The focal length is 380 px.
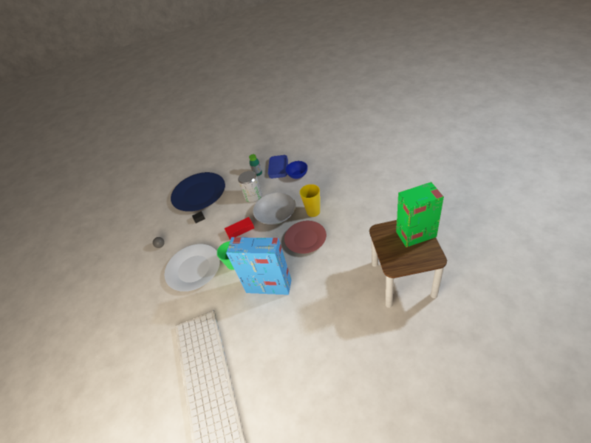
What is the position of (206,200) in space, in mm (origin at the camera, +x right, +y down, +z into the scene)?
(-371, -88, 1583)

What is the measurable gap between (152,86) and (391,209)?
1.798 meters

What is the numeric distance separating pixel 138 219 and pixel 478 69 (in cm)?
177.5

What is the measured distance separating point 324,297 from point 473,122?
105.0cm

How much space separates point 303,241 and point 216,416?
61.3 centimetres

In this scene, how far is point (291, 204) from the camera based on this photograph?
146.4 centimetres

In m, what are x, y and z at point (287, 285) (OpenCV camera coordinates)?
(-0.027, 0.201, 1.195)

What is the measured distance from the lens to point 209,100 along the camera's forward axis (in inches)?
84.60

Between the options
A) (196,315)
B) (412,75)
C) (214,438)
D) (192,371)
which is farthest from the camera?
(412,75)

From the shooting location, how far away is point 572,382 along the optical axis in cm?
92.7

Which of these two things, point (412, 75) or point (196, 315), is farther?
point (412, 75)

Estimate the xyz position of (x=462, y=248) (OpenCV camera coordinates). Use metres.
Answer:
(0.540, 0.087, 1.231)

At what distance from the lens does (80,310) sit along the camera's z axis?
4.315ft

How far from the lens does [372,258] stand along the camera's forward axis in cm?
120.9

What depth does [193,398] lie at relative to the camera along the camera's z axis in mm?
1034

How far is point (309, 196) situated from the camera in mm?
1421

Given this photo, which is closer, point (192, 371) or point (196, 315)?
point (192, 371)

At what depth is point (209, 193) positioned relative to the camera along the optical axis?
1.608 meters

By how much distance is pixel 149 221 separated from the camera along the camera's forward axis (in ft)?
5.114

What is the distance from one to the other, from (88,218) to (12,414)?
0.788m

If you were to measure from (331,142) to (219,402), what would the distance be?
1147 millimetres

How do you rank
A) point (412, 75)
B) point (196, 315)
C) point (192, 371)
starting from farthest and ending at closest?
point (412, 75) → point (196, 315) → point (192, 371)
